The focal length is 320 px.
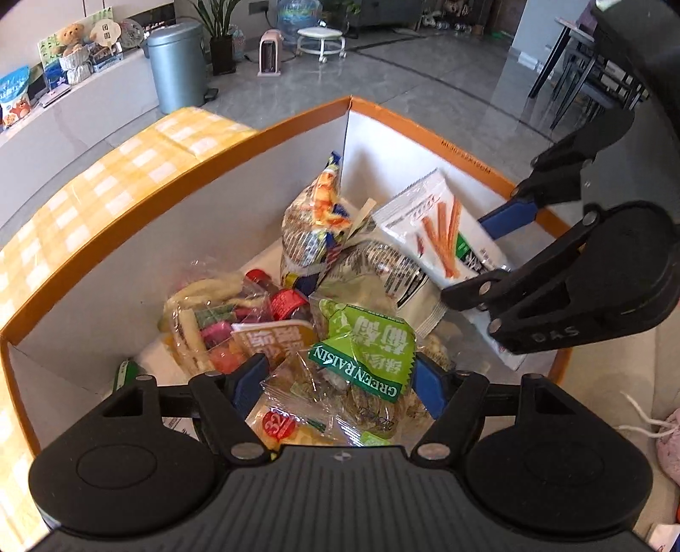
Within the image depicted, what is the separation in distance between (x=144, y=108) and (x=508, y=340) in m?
1.583

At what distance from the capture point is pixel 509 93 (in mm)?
1675

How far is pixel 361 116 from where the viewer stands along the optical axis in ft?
0.749

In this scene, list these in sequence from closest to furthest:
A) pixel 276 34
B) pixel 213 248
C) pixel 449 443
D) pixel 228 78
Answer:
pixel 449 443 → pixel 213 248 → pixel 276 34 → pixel 228 78

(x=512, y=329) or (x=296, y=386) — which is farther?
(x=296, y=386)

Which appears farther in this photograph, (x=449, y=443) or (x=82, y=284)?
(x=82, y=284)

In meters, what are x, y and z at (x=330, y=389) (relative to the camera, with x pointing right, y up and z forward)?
(-0.005, -0.045, 0.131)

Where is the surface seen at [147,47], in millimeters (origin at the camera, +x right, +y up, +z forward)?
(-791, 968, 839)

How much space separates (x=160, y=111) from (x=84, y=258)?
1.445 metres

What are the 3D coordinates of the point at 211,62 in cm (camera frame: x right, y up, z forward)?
(-69.9, 119.5, 130.1)

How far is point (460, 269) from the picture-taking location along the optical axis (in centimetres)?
17.8

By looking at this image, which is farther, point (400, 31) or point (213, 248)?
point (400, 31)

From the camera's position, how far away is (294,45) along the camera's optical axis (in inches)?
59.63

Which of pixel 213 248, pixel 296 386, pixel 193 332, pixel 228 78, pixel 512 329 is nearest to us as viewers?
pixel 512 329

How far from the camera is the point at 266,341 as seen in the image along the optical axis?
149mm

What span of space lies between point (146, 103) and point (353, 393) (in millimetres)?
1547

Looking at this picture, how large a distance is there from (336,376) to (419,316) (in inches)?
3.09

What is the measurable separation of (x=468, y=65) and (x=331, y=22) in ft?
3.653

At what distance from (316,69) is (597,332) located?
5.951 feet

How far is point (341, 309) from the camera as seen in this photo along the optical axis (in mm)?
149

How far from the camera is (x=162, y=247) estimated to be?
0.164m

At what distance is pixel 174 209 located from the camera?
0.156 m

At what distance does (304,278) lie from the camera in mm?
200
